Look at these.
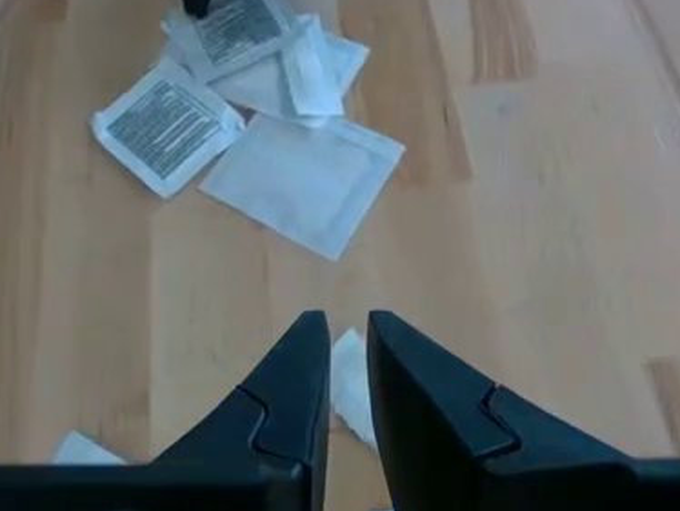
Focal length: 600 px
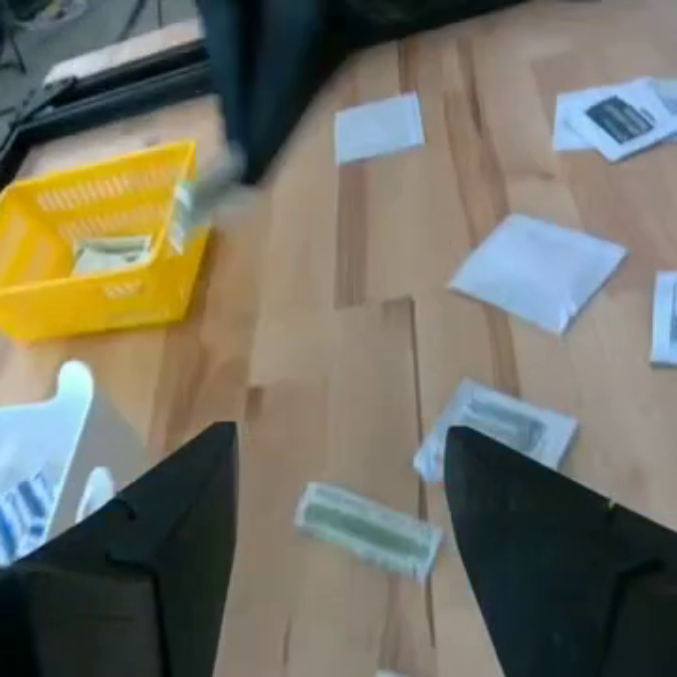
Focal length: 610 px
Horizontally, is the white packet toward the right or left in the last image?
right
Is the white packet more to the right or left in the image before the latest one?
left
